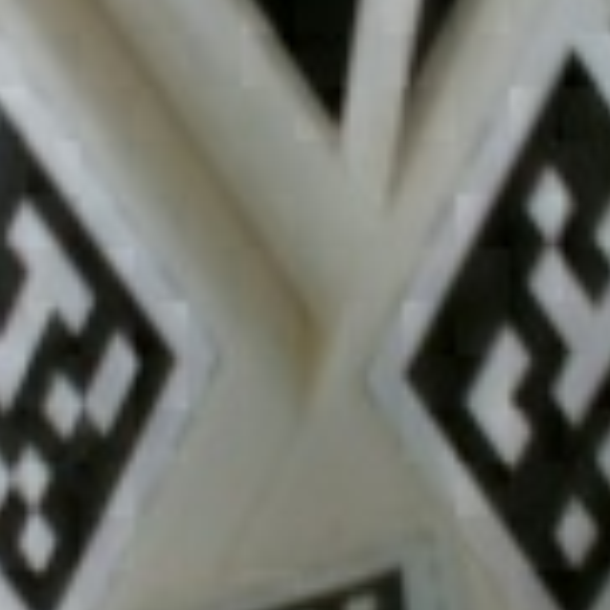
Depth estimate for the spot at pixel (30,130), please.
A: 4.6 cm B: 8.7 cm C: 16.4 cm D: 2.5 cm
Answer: B
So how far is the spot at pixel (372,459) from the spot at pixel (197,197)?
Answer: 1.9 cm
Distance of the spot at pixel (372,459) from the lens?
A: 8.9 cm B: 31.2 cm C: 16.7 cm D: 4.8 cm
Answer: A
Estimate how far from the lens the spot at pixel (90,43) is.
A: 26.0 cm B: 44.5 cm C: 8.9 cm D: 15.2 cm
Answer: C
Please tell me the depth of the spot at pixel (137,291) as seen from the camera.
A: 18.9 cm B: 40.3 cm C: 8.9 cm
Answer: C
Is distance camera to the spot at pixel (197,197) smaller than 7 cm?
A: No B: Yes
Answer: A
